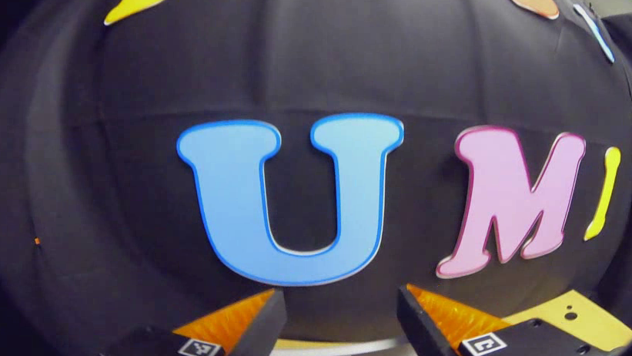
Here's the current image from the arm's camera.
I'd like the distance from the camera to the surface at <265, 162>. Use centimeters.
Roughly 35.0 centimeters
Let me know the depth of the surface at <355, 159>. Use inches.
Roughly 13.4 inches
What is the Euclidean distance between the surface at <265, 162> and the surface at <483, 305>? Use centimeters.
Roughly 61.7 centimeters
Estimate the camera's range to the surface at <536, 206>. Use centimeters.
Roughly 33.7 centimeters
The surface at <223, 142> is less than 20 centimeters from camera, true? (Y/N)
N
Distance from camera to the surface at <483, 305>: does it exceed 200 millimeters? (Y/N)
Y
